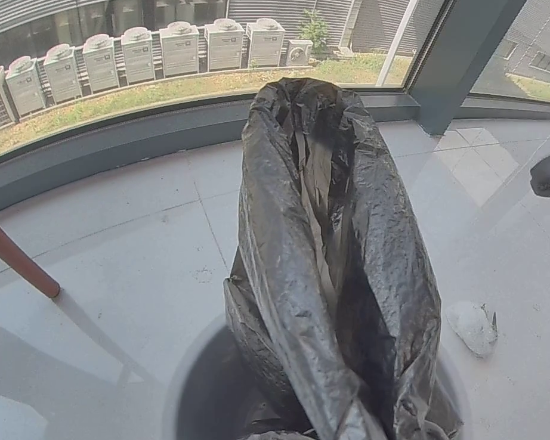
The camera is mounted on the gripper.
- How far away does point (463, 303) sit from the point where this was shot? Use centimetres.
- 47.8 centimetres
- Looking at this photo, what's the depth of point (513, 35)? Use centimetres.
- 79.4 centimetres
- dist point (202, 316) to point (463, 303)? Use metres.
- 0.452 metres
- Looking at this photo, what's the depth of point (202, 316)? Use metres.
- 0.475 metres
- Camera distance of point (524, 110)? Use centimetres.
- 103.2 centimetres
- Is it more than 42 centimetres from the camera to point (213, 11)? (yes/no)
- yes
